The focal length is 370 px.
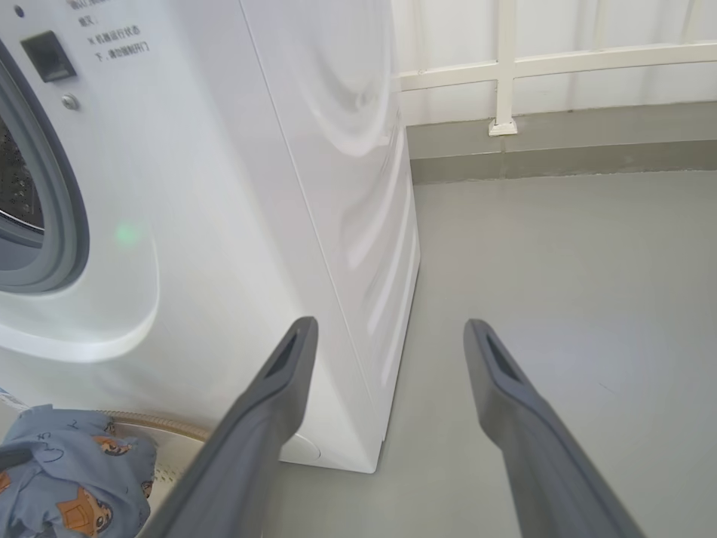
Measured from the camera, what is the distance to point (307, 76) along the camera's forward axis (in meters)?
0.246

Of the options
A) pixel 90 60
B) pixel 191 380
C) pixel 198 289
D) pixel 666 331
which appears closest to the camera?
pixel 90 60

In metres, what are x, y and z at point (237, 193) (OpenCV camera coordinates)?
(-0.062, -0.039, 0.197)

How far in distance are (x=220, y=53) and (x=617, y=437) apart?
1.688ft

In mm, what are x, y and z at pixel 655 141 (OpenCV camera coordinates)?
(644, -276, 760)

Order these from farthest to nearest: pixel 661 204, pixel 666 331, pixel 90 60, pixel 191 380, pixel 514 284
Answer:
1. pixel 661 204
2. pixel 514 284
3. pixel 666 331
4. pixel 191 380
5. pixel 90 60

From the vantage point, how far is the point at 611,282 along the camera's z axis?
1.906 ft

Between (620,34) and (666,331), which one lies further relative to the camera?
(620,34)

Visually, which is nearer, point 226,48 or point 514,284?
point 226,48

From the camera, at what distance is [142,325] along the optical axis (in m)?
0.316

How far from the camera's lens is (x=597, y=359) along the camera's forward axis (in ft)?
1.585

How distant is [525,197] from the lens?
0.820 metres

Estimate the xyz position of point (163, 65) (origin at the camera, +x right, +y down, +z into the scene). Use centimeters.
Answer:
(-8.3, -8.6, 16.0)

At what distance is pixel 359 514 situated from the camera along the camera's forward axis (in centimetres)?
40.7

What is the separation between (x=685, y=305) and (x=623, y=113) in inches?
24.42

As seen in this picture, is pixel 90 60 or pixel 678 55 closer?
pixel 90 60

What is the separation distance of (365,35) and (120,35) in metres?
0.265

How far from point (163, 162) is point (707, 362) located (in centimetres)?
62.4

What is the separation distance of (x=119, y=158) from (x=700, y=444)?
589 mm

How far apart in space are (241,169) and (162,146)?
3.9cm

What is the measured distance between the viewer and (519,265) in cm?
65.6

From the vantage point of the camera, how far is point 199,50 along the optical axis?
0.159 meters

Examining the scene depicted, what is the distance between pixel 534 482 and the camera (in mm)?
64
